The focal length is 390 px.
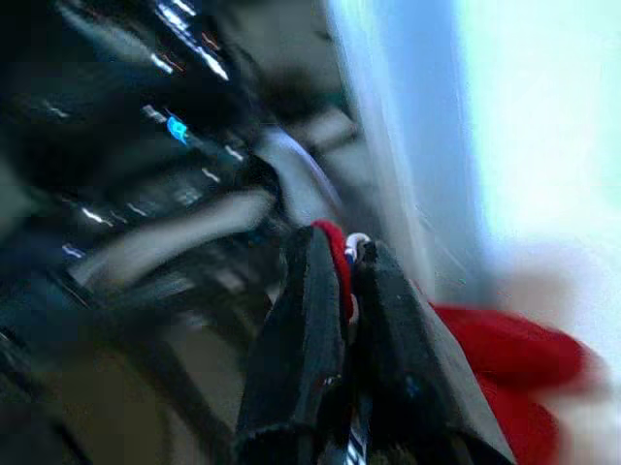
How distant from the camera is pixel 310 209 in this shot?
478 mm

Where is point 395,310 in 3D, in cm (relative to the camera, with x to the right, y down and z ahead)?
(1.5, 1.4, 6.7)

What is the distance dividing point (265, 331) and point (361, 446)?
0.025 m

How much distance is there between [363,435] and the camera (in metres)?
0.065

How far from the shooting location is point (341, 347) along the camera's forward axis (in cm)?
6.0

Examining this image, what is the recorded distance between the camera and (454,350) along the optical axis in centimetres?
6.4

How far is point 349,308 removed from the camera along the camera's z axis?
7.1 cm

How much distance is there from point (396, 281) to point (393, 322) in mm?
13

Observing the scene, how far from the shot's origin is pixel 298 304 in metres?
0.068

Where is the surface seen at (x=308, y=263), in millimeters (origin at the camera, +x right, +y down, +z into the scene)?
(0, 7, 75)

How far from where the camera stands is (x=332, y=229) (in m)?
0.091

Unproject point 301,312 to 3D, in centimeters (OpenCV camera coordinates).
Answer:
(-0.1, 1.5, 6.6)

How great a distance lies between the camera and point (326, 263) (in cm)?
7.5

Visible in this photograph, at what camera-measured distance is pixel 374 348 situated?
2.49 inches
